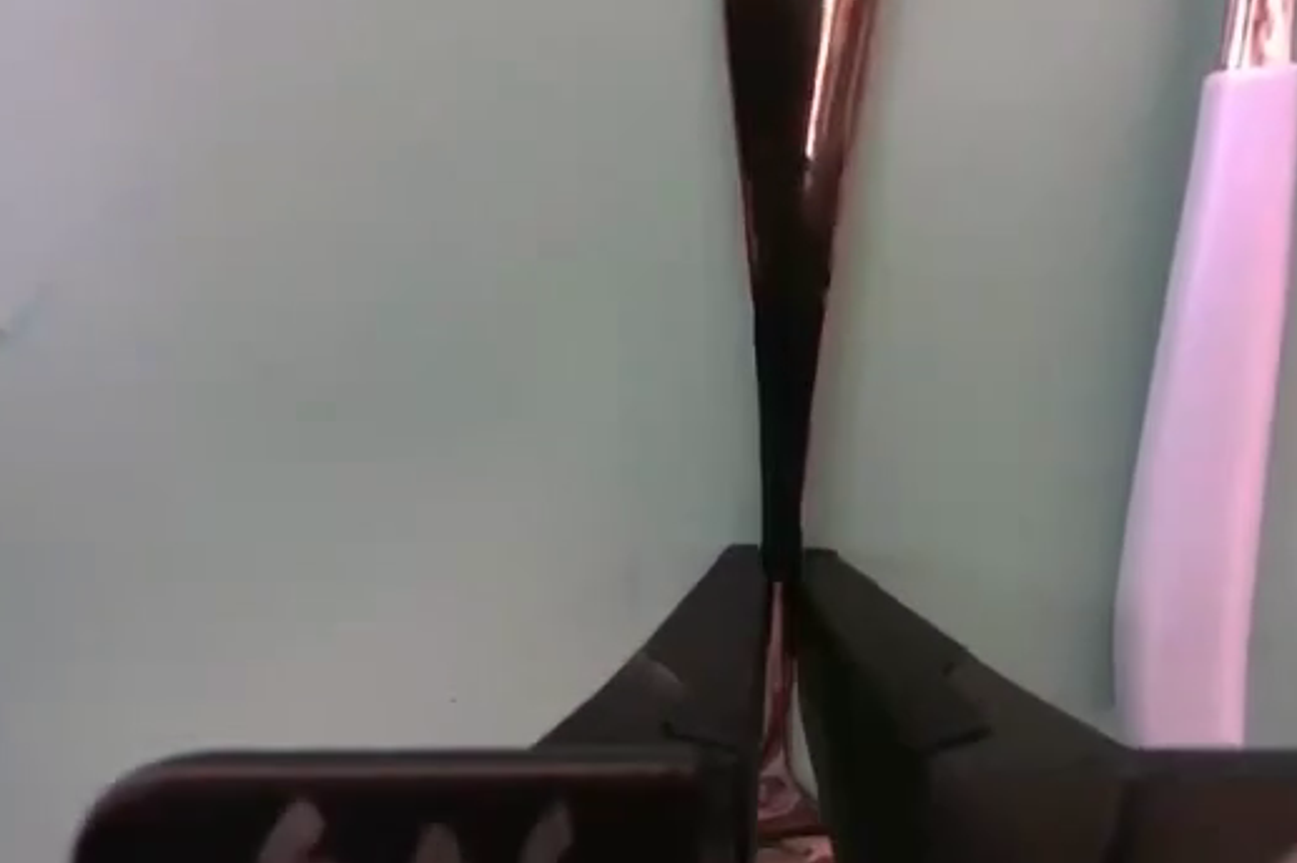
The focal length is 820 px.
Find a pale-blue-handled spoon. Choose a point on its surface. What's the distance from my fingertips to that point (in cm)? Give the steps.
Where the fingertips would meet: pixel (779, 582), depth ~ 11.0 cm
Pale-blue-handled spoon: pixel (1200, 410), depth ~ 8.7 cm
Forward = object depth - fingertip depth = 8.7 - 11.0 = -2.3 cm
Right of the fingertips ~ 4.3 cm
Down from the fingertips ~ -2.2 cm
Distance = sqrt(forward**2 + right**2 + down**2) = sqrt((-2.3)**2 + 4.3**2 + (-2.2)**2) = 5.3 cm
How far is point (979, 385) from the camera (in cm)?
8.9
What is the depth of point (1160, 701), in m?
0.10
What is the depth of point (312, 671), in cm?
10.8
